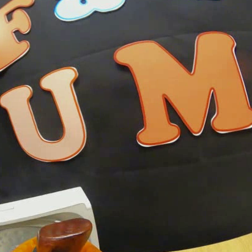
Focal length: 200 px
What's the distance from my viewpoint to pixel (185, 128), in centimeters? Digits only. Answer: 54.5
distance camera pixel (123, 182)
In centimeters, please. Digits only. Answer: 58.8
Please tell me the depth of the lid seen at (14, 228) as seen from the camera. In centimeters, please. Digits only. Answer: 18.5
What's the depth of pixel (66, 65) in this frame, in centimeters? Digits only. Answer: 56.2
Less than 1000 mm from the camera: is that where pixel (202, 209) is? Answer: yes
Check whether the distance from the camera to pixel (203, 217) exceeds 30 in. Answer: no
